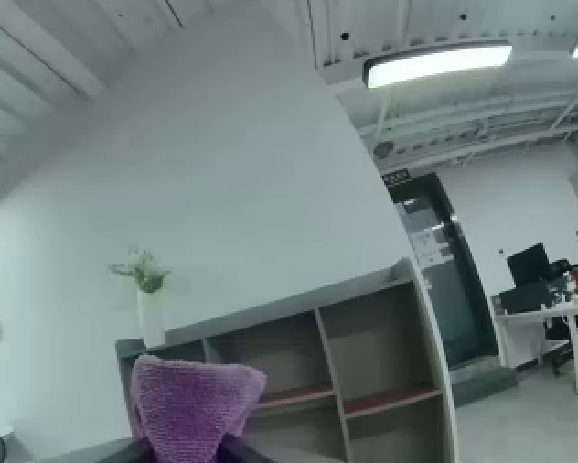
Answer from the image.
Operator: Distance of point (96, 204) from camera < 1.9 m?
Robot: yes
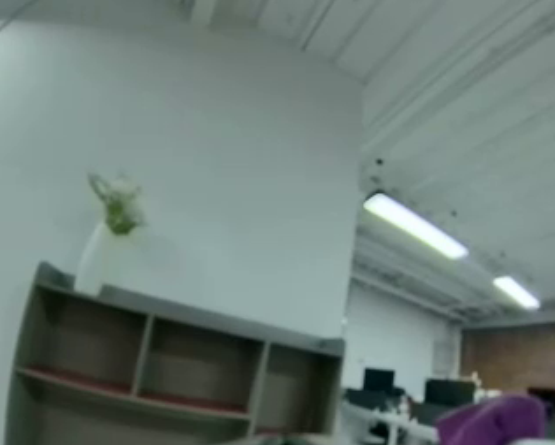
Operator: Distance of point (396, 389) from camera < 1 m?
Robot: no
